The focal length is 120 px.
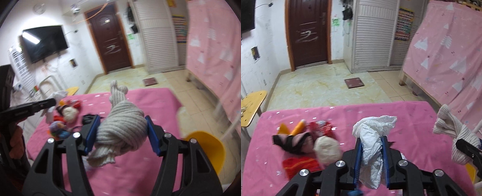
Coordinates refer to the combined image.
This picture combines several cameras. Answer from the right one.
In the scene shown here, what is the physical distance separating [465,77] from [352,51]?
1651 millimetres

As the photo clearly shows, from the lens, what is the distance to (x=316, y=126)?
0.223 m

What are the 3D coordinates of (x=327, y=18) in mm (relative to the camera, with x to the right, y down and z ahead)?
(-664, -1534, 1821)

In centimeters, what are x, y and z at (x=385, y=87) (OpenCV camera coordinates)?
(36.2, -16.8, 180.3)

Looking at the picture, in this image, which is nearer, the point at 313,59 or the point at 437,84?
the point at 437,84

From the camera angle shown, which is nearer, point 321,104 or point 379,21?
point 321,104

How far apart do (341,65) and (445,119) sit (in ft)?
7.749

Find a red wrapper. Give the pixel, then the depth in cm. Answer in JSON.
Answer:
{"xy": [321, 128], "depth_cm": 23.4}

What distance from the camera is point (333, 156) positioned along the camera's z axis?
0.194 m

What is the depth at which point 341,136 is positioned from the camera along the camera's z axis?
0.844 ft

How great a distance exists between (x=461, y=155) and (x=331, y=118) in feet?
0.965

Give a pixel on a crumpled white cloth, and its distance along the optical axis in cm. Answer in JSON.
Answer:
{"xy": [373, 146], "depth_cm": 9.8}

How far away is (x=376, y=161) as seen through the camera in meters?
0.095

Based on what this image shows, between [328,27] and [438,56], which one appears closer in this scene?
[438,56]

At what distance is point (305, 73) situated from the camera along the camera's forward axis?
2.091 m

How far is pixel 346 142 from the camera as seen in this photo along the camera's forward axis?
9.69 inches

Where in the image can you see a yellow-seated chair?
(249, 109)

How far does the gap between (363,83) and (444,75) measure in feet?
3.831

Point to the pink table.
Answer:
(264, 150)

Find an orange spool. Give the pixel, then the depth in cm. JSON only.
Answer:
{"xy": [299, 128], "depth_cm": 25.1}

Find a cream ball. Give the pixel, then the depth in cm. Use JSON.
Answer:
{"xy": [327, 150], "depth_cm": 19.4}

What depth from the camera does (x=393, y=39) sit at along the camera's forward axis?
1.909 meters

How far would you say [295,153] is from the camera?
20.1cm
